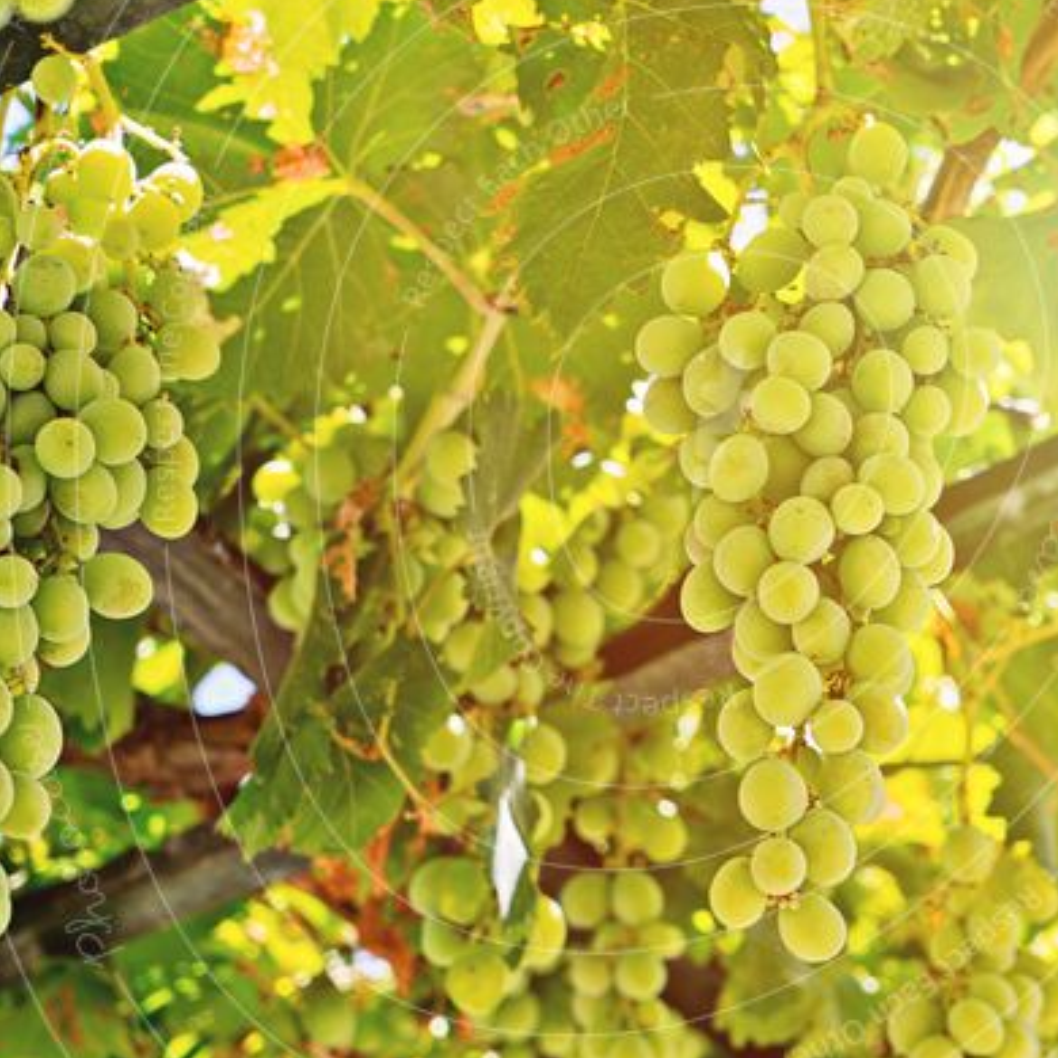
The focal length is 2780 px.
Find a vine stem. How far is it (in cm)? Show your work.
Position in the image: (454, 392)
Edge pixels: (400, 486), (508, 302)
Size in the image = √((508 − 400)² + (486 − 302)²) = 213 px
Physical size ≈ 7.4 cm
Depth = focal length × physical size ÷ size in the image = 2780 × 7.4 ÷ 213 = 96.6 cm
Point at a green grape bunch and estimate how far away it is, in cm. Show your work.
Position in the image: (817, 500)
Edge pixels: (793, 948), (858, 134)
Size in the image = √((858 − 793)² + (948 − 134)²) = 817 px
Physical size ≈ 22.8 cm
Depth = focal length × physical size ÷ size in the image = 2780 × 22.8 ÷ 817 = 77.6 cm
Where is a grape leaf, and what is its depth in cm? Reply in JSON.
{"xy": [636, 142], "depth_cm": 85.5}
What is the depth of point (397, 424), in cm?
98.1
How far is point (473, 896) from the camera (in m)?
0.996
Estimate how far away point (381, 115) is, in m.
0.916
